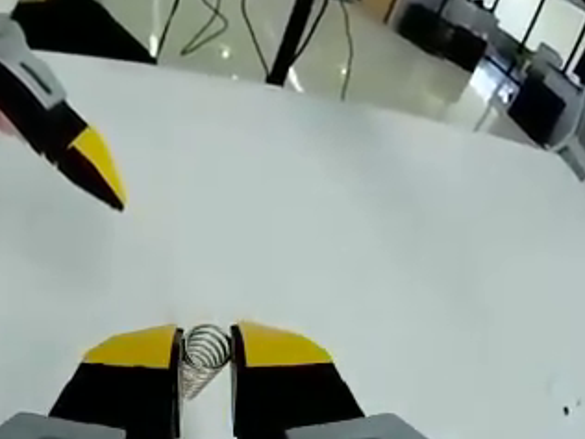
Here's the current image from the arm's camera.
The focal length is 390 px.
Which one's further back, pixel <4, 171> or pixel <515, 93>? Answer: pixel <515, 93>
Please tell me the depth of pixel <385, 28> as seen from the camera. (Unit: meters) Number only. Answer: 4.44
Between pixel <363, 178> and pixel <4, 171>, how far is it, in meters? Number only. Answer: 0.35
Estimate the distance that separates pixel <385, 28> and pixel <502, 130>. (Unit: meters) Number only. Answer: 2.01
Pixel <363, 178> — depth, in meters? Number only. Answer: 0.43
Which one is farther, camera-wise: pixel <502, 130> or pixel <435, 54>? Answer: pixel <435, 54>
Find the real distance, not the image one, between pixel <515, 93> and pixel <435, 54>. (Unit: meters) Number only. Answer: 1.15
